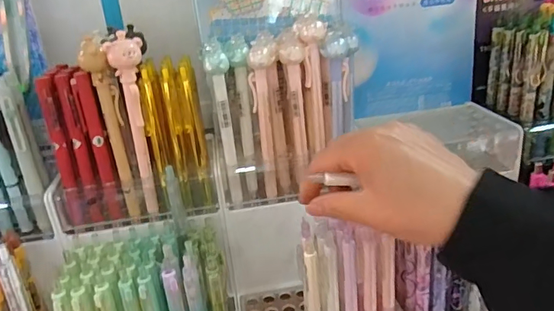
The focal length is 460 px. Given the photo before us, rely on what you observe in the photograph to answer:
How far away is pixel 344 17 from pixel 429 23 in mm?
89

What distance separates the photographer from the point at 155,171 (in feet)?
1.29

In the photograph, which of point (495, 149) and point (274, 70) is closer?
point (274, 70)

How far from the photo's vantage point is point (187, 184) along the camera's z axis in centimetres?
40.3

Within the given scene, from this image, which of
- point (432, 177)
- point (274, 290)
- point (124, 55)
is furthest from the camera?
point (274, 290)

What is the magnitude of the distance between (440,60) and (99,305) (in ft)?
1.28

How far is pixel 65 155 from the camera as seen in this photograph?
1.229 feet

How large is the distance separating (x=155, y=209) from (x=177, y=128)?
7.9 cm

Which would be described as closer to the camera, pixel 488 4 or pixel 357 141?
pixel 357 141

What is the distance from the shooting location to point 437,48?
46.9cm

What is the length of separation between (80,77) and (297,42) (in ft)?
0.57

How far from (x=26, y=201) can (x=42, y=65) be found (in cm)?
12.6

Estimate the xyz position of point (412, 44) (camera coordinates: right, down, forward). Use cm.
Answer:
(13.6, -11.2, 46.0)

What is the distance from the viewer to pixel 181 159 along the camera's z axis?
393mm

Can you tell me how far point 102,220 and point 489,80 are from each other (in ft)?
1.32

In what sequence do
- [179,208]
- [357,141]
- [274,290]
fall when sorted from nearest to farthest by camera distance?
[357,141] < [179,208] < [274,290]

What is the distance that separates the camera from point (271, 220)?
0.42 metres

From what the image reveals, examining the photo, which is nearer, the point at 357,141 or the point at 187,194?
the point at 357,141

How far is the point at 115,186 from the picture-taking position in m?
0.39

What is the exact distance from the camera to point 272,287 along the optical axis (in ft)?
1.45

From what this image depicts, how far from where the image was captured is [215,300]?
34.5 centimetres

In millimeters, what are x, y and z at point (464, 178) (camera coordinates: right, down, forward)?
(108, 13, 262)

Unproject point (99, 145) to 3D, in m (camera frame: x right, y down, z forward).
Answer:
(-0.147, -0.008, 0.377)
